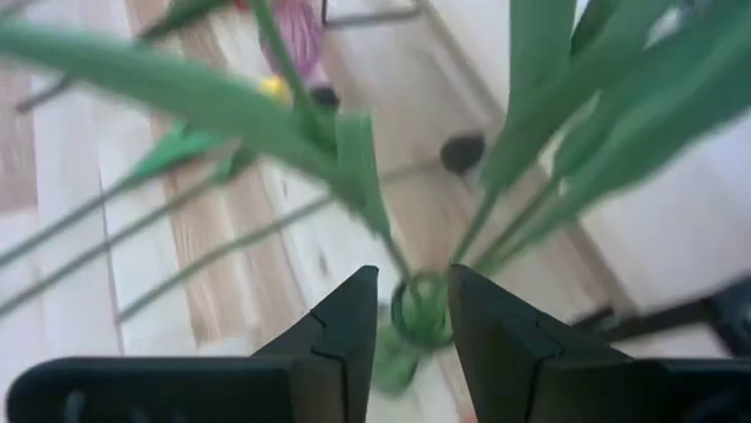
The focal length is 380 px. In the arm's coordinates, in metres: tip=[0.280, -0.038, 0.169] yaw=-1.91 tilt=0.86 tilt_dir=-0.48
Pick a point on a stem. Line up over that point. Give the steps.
Stem: at (29, 293)
Where the gripper would land: (347, 361)
Offset right in the picture ≈ -0.223 m
Offset up in the picture ≈ 0.039 m
Picture right, in the arm's axes = (cos(yaw), sin(yaw)) = (cos(-1.91), sin(-1.91)) = (-0.333, -0.943)
Picture up, in the arm's axes = (-sin(yaw), cos(yaw)) = (0.943, -0.333)
Move = offset right × picture right + offset up × picture up = -0.223 × (-0.333, -0.943) + 0.039 × (0.943, -0.333) = (0.111, 0.197) m
New position = tip + move = (0.280, -0.038) + (0.111, 0.197) = (0.391, 0.159) m
Distance to move = √(0.111² + 0.197²) = 0.226 m
Lined up already (within 0.02 m)? 0.226 ≥ 0.02, so no
